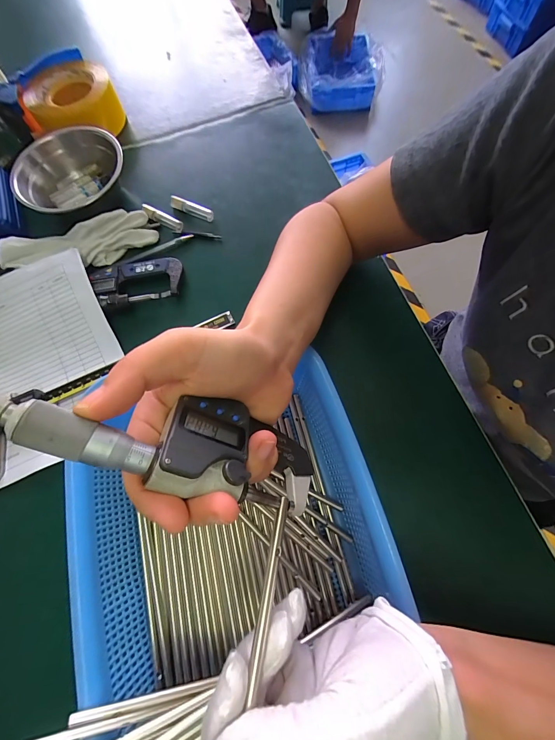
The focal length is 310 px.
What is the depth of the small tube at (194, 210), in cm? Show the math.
Endpoints: (170, 200), (213, 217)
Real size ≈ 5.8 cm
Size in the image = sqrt((213 - 170)^2 + (217 - 200)^2) = 46 px
Depth = focal length * real size / size in the image = 310 * 5.8 / 46 = 39.1 cm
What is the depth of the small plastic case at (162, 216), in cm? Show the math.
Endpoints: (141, 206), (183, 229)
Real size ≈ 5.9 cm
Size in the image = sqrt((183 - 141)^2 + (229 - 206)^2) = 48 px
Depth = focal length * real size / size in the image = 310 * 5.9 / 48 = 38.1 cm
